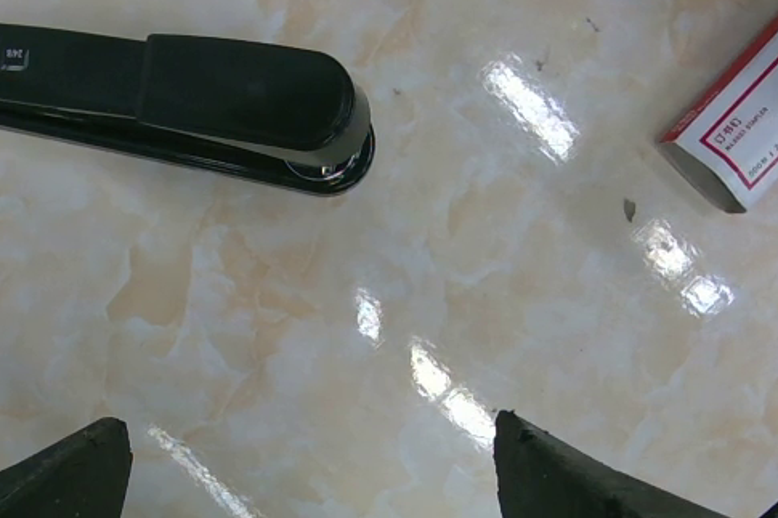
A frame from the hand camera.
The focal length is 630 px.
> Need the left-right offset of the box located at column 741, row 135 wrt the fingertips.
A. left by 15 cm B. right by 15 cm
B.
> Left/right offset of the black stapler with respect to the end effector in cm? No need to be exact.
left by 1 cm
> how far away is the black stapler from the camera in this shot
A. 59 cm B. 17 cm C. 32 cm
B.
